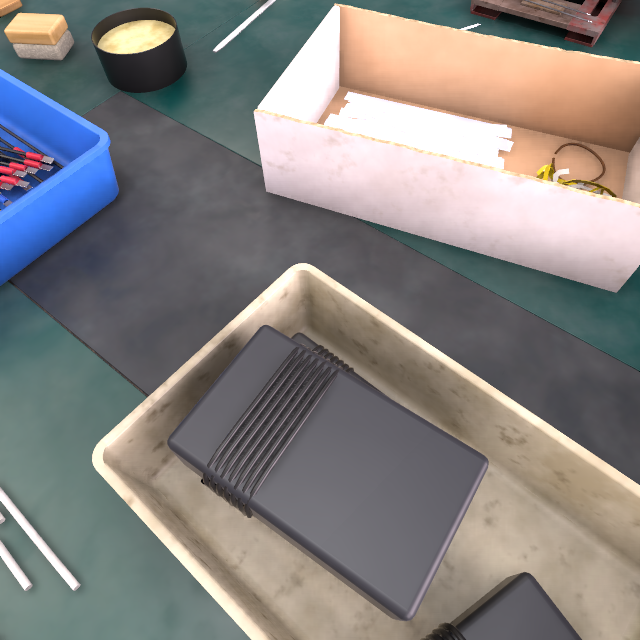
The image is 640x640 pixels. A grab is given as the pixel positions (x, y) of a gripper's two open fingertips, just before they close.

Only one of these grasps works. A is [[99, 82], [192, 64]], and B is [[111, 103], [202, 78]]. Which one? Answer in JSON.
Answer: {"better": "A", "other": "slips"}

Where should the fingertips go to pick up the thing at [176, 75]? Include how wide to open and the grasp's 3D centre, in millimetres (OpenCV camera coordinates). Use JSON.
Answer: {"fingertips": [[105, 85], [193, 62]], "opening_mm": 87, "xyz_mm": [-163, -237, 484]}

